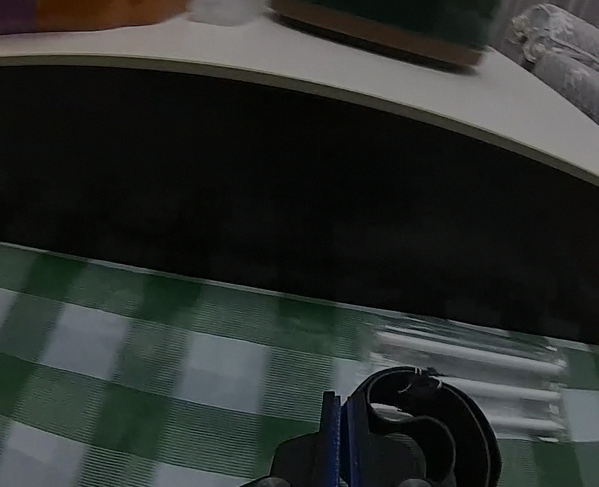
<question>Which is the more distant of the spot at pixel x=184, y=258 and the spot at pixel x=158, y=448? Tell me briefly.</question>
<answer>The spot at pixel x=184, y=258.</answer>
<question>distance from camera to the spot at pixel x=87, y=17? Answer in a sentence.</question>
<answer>I'd estimate 16 cm.</answer>
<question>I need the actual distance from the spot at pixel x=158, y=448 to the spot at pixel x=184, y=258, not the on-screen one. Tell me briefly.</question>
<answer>Roughly 9 cm.</answer>
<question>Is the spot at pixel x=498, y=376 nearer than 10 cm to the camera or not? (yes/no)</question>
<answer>No</answer>
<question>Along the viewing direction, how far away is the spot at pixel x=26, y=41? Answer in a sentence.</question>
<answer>It's 15 cm away.</answer>
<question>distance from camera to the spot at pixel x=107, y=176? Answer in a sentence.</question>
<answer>I'd estimate 17 cm.</answer>
